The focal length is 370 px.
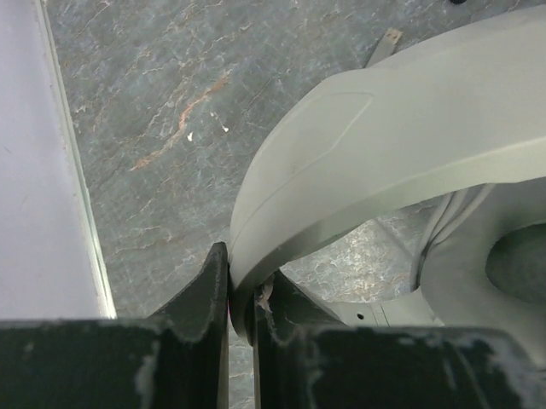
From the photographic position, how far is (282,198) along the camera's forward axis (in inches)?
3.60

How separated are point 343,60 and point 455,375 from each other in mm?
363

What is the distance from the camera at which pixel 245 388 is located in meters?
0.05

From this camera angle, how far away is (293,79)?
0.38 meters

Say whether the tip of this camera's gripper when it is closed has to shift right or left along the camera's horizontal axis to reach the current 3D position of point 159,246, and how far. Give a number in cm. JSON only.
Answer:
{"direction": "left", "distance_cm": 13.1}

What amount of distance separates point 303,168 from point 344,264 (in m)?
0.30

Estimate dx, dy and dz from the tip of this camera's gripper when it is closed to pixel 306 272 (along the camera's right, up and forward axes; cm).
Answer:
(4.7, -5.3, 24.4)

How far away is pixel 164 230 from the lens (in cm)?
45.4

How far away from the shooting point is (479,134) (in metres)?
0.07

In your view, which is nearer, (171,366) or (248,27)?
(171,366)

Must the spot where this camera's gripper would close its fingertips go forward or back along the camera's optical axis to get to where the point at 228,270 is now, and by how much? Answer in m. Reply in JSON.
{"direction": "back", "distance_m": 0.035}

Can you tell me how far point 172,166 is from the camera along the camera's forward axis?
0.44 meters

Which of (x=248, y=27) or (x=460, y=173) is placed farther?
(x=248, y=27)

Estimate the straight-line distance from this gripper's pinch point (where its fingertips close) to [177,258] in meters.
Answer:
0.33

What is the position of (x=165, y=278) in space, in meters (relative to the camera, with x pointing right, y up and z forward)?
(-0.137, -0.094, 0.461)

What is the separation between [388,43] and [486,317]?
0.831ft

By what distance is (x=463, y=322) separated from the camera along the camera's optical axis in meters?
0.19

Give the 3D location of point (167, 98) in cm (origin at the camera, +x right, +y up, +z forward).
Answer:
(-12.7, 12.7, 43.3)

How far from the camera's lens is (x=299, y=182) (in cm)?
8.9

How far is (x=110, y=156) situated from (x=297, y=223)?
453mm

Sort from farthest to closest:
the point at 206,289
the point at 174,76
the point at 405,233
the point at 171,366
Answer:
the point at 174,76 → the point at 405,233 → the point at 206,289 → the point at 171,366

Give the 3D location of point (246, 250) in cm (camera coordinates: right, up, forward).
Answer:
(-0.7, -1.3, 10.0)

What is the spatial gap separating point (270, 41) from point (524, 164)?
356mm

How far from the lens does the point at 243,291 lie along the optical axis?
0.323 feet

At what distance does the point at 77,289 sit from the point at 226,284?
52.8 centimetres

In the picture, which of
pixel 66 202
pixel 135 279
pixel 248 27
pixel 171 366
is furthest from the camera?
pixel 66 202

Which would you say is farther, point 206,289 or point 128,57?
point 128,57
